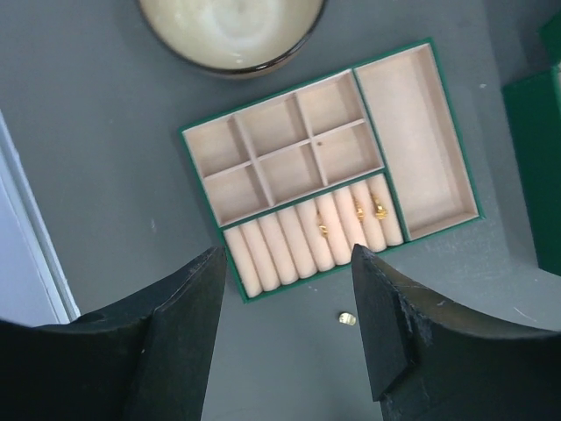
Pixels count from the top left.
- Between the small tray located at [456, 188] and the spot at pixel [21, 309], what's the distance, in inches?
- It's about 15.8 inches.
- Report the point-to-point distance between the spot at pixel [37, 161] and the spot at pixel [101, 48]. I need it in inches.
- Just about 4.4 inches.
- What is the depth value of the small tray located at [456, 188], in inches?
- I'd say 11.8 inches.
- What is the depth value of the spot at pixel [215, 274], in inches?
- 5.1 inches or so.
